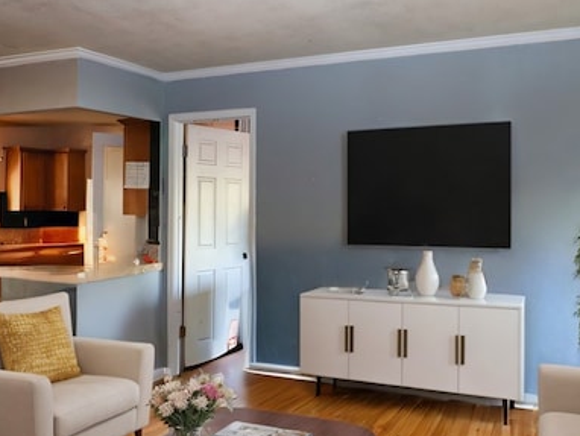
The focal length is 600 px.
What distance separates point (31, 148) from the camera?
26.3 feet

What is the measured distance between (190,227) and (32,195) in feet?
11.8

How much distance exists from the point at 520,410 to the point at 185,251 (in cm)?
301

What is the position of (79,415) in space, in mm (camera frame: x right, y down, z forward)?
(-1001, 944, 2863)

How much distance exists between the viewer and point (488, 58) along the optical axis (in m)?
4.30

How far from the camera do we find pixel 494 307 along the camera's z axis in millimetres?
3802

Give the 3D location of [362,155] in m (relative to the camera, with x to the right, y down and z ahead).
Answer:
(0.55, -0.47, 4.65)

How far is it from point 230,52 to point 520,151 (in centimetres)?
225

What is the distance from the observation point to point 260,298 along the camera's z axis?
5009 mm

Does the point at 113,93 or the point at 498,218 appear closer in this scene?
the point at 498,218

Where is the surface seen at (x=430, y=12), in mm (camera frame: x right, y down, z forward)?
(861, -1244, 3764)

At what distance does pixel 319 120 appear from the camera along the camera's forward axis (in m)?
4.84

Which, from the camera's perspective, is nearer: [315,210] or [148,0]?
[148,0]

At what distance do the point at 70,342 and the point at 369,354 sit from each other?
1988 mm

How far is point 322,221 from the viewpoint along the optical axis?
4829 millimetres

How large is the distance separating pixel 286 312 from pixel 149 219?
4.85 feet

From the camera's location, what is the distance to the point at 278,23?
399 cm

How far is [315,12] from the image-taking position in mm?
3780

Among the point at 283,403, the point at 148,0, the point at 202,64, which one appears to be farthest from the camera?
the point at 202,64

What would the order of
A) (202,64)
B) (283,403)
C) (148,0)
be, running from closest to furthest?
1. (148,0)
2. (283,403)
3. (202,64)

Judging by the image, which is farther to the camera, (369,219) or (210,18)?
(369,219)

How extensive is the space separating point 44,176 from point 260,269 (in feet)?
14.4

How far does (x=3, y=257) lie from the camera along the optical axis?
7408 mm
